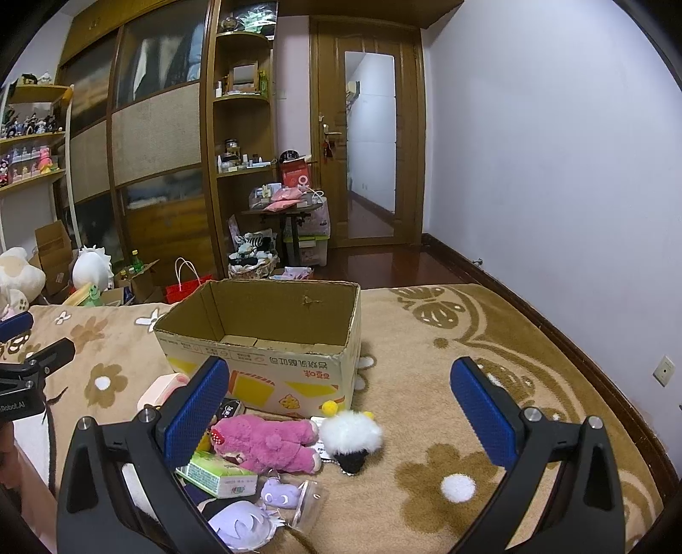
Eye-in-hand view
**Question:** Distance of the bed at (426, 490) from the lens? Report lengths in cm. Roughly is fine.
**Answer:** The depth is 19 cm.

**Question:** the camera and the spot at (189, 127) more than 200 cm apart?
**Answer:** nope

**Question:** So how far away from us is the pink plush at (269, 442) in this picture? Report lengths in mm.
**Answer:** It's roughly 207 mm from the lens.

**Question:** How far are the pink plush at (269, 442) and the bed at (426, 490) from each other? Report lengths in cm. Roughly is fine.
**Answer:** Roughly 16 cm.

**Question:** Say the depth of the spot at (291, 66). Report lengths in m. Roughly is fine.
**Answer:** Somewhere near 1.41 m.

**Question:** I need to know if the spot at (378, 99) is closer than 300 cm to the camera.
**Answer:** yep

